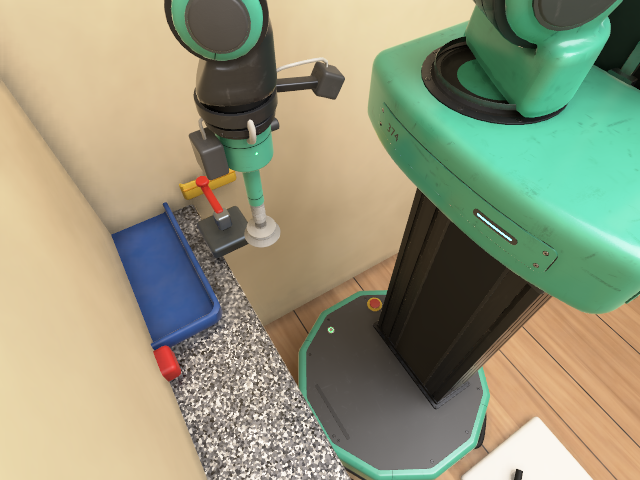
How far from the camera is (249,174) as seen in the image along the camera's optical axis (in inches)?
15.99

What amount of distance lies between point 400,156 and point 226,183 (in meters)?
0.56

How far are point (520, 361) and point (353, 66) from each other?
1183 mm

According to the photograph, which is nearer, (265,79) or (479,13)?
(265,79)

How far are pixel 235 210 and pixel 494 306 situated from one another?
1.691ft

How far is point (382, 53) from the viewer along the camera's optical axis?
0.40 metres

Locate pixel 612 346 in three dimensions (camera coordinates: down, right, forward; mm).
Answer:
(389, 1068, 1465)

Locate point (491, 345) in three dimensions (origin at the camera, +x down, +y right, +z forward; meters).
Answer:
(0.198, 0.321, 0.751)

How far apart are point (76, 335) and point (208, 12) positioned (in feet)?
0.91

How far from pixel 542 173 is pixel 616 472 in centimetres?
141.5

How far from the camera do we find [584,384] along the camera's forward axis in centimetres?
138.5

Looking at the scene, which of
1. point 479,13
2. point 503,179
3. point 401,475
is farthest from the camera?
point 401,475

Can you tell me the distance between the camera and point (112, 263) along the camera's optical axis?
671 millimetres

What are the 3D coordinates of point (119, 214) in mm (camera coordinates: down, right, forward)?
(-50, -395, 790)

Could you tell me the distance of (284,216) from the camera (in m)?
1.09

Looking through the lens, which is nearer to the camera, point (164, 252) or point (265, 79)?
point (265, 79)

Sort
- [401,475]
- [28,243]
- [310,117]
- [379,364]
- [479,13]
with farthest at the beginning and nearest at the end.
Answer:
1. [379,364]
2. [401,475]
3. [310,117]
4. [479,13]
5. [28,243]

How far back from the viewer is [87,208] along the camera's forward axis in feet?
2.28

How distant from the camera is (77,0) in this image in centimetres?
51.7

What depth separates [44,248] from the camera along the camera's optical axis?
14.51 inches

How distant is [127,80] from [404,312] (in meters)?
0.78

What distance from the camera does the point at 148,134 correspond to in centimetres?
70.2

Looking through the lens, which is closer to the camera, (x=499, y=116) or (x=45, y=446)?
(x=45, y=446)
